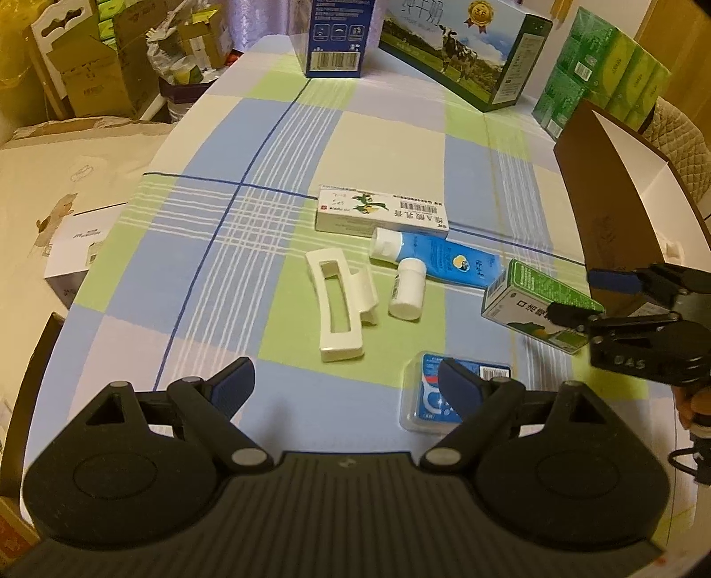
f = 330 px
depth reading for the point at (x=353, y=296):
236 mm
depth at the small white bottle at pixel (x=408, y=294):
250 mm
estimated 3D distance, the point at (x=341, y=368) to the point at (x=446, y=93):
463 mm
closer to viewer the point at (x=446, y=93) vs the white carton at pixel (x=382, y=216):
the white carton at pixel (x=382, y=216)
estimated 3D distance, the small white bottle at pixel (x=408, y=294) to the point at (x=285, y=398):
119 mm
